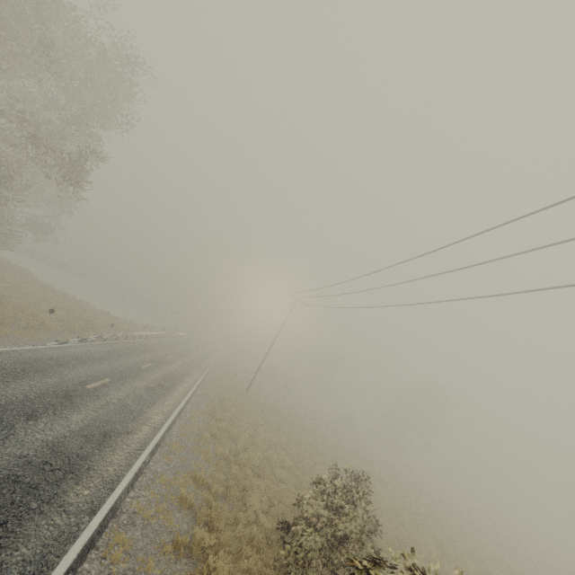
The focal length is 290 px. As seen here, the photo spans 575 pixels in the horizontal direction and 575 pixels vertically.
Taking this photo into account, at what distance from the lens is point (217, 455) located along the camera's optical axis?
12930 millimetres

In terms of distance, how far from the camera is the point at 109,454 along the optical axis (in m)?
8.71

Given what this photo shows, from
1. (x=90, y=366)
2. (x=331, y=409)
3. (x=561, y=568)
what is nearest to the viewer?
(x=90, y=366)

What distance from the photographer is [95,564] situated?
558 cm

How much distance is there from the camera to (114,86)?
62.2 feet

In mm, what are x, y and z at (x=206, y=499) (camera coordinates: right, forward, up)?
(-2636, 9320, -6888)

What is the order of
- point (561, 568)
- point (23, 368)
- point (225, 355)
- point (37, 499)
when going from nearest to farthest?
point (37, 499)
point (23, 368)
point (561, 568)
point (225, 355)

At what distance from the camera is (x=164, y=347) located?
104 feet

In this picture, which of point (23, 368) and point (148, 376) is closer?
point (23, 368)

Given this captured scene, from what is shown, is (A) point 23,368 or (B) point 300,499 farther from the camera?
(A) point 23,368

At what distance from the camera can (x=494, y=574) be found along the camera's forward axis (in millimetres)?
16094

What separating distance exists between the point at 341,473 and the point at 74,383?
17.4 metres

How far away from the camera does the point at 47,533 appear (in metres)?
5.47

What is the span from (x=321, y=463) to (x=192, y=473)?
459 inches

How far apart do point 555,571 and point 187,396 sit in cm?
3472

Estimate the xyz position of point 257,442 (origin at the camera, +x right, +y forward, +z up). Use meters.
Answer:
(-1.83, 17.47, -9.42)

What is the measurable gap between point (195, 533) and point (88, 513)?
2.52 meters

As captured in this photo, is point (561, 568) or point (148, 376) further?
point (561, 568)

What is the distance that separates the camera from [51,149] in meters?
14.5
